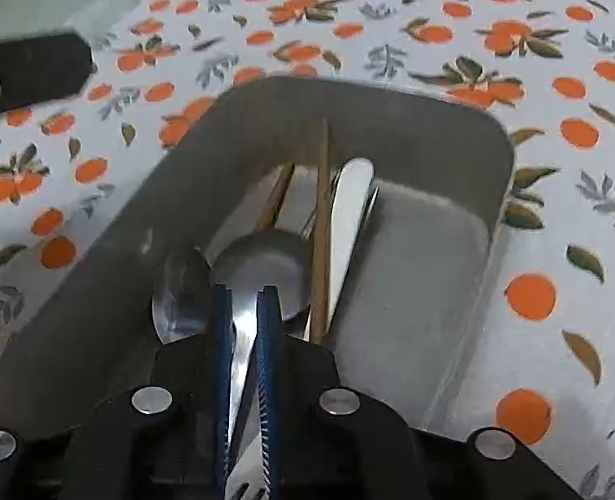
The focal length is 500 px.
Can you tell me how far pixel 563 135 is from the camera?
22.9 centimetres

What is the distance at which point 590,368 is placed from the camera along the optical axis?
16.1 cm

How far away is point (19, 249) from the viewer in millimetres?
240

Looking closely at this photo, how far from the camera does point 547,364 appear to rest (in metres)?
0.166

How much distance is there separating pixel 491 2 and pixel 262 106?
0.220 meters

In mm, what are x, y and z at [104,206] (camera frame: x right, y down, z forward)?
(-107, -21, 250)

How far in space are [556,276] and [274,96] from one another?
0.141 metres

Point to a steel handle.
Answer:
(245, 354)

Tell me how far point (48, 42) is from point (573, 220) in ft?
0.689

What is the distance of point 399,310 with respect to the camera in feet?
0.622

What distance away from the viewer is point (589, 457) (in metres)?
0.143

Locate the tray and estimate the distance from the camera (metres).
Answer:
(489, 151), 0.174 metres

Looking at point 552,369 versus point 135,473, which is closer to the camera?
point 135,473

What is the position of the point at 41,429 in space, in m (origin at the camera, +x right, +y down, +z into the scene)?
(-0.094, 0.069, 0.157)

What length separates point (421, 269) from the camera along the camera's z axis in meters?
0.198

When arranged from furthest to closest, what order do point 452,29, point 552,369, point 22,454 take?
point 452,29
point 552,369
point 22,454

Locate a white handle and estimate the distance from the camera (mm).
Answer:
(350, 208), 192 mm

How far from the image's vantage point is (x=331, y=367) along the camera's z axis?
10.0cm

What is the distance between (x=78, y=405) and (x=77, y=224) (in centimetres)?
10.9

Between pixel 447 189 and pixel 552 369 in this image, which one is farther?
pixel 447 189
